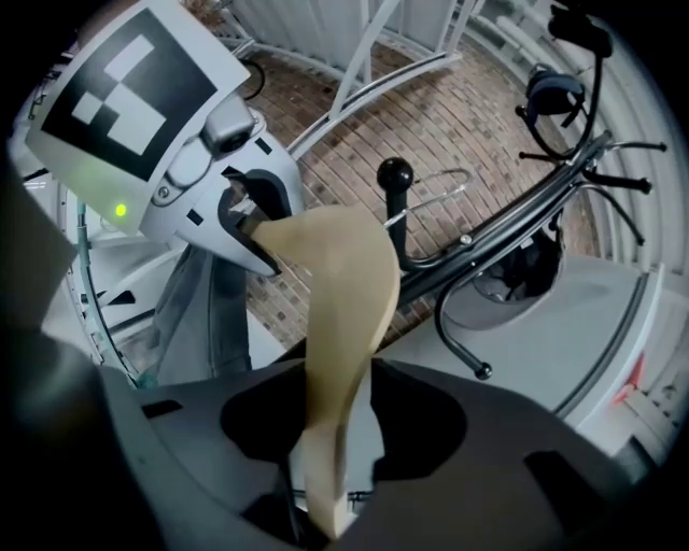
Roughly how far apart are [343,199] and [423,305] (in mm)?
527

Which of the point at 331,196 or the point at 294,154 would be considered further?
the point at 331,196

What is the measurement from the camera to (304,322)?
0.708 m

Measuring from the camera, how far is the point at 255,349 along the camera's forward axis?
0.757 m

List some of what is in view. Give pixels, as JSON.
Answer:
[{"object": "hanger", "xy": [345, 290]}]

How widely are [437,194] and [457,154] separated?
201mm

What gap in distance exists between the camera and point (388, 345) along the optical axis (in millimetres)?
688

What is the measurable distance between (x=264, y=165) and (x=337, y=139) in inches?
24.61

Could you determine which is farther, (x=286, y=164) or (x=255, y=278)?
(x=255, y=278)

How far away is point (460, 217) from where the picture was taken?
1.766 ft

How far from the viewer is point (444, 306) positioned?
0.162 meters

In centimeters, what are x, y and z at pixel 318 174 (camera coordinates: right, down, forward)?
(-10.8, -39.1, 56.8)

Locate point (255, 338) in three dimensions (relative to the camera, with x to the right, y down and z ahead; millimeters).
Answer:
(-469, 328, 752)

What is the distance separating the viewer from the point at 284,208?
5.02 inches

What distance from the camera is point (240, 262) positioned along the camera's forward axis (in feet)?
0.372

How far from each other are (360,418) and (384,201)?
0.713 m

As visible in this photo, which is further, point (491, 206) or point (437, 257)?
point (491, 206)

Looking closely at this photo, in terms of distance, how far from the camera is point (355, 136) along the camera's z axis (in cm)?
51.4
